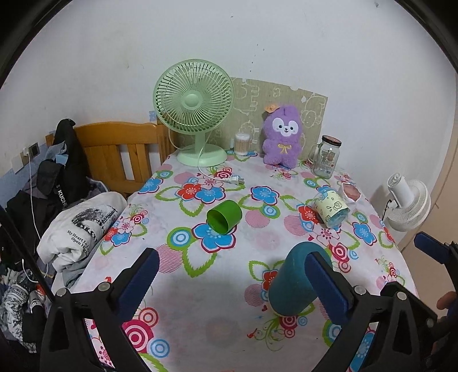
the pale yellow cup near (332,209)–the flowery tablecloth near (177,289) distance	33.4 cm
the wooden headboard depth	68.4 cm
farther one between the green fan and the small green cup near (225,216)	The green fan
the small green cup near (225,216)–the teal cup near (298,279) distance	17.4 cm
